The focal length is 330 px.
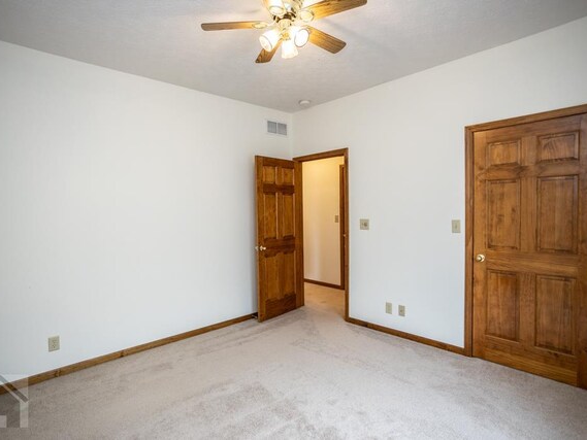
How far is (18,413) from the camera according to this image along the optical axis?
2.24 meters

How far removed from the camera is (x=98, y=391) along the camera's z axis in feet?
8.28

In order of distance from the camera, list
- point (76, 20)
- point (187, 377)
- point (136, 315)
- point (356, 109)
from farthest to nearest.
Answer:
1. point (356, 109)
2. point (136, 315)
3. point (187, 377)
4. point (76, 20)

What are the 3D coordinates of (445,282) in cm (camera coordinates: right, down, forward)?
(143, 59, 320)

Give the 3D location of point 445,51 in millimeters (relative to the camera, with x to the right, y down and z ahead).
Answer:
(1281, -1433, 2870)

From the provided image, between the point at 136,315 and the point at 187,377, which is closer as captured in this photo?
the point at 187,377

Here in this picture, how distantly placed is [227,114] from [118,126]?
1259 millimetres

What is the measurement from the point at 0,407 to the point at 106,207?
1649 millimetres

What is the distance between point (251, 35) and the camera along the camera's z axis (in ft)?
8.18

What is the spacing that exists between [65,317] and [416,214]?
11.0 feet

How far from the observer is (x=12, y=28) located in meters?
2.32

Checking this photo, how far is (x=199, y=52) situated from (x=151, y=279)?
218 cm

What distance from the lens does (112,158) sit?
121 inches

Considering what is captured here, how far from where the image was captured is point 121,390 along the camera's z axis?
2.54 m

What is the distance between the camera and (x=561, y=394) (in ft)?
8.02

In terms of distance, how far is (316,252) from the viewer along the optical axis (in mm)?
6009

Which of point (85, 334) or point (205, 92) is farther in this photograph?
point (205, 92)

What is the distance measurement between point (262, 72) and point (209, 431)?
293 centimetres

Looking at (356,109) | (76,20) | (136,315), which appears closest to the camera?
(76,20)

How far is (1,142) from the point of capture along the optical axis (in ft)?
8.22

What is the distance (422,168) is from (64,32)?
319cm

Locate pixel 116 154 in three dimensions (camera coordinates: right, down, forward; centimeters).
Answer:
(-166, -62, 308)

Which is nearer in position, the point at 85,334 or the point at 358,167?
the point at 85,334
